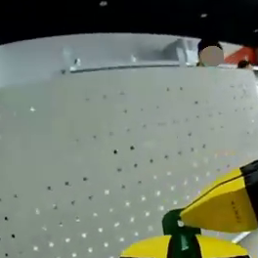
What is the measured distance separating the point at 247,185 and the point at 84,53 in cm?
294.2

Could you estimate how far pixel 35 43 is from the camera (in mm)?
2525

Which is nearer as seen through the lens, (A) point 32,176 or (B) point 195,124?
(A) point 32,176

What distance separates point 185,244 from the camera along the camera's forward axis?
0.10m

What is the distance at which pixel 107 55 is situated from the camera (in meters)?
2.82

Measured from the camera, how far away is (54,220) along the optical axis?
0.825 ft

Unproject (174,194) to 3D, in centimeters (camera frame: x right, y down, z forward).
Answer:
(7.0, 10.6, 31.4)

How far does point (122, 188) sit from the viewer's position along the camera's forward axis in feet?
0.95

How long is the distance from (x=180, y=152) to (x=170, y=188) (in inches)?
2.32

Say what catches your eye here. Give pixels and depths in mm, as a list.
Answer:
- white perforated mounting plate (99, 172): 279 mm
- small green hook assembly (179, 229): 111 mm

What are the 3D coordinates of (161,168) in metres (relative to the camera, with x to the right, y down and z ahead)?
(0.049, 0.060, 0.310)

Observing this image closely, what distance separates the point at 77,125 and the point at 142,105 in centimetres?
9.9

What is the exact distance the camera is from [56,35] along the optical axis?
2625 mm

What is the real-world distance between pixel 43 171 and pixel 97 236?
117mm

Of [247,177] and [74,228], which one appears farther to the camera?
[74,228]

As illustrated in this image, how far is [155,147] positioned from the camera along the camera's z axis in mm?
309

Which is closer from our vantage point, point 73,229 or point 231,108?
point 73,229

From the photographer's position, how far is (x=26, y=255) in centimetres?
23.0
